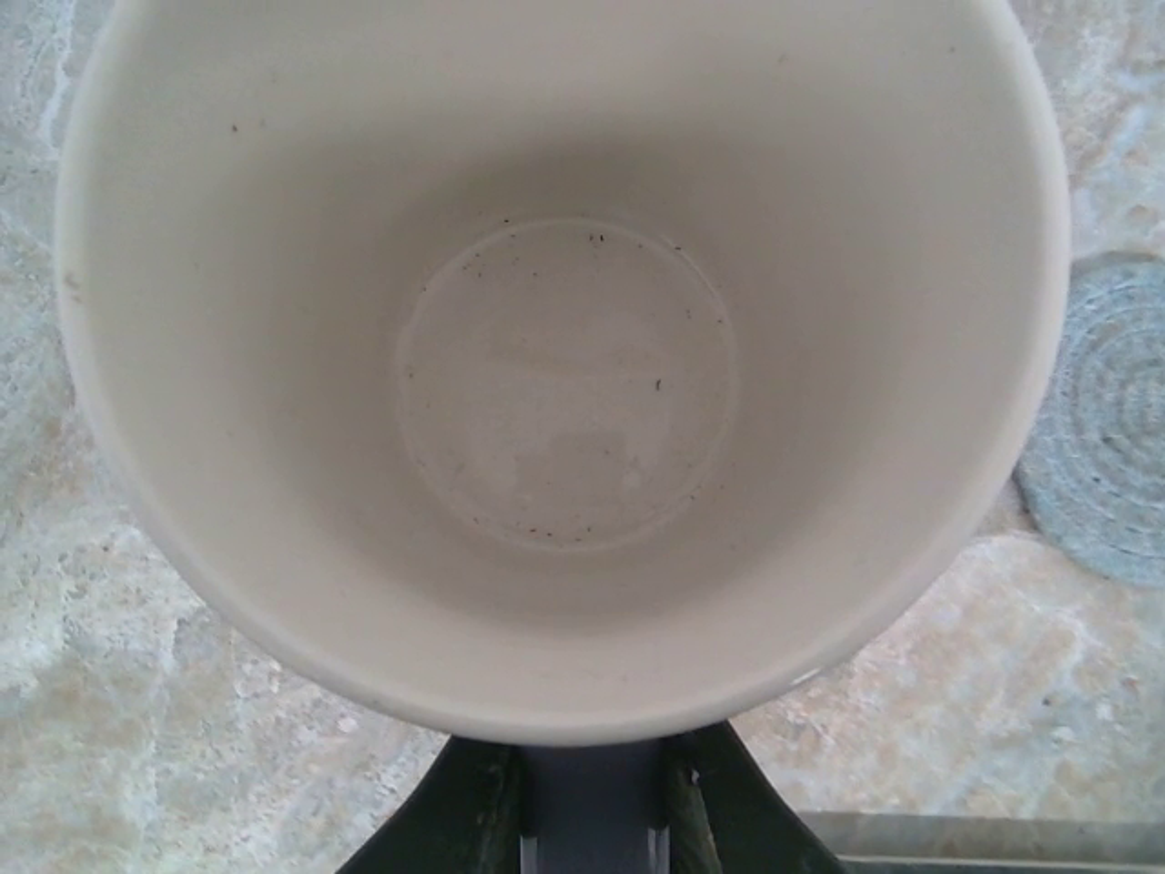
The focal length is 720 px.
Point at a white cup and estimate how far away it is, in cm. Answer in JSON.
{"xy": [559, 365], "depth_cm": 13.3}
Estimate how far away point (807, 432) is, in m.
0.098
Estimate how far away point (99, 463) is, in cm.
22.8
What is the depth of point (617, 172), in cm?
12.2
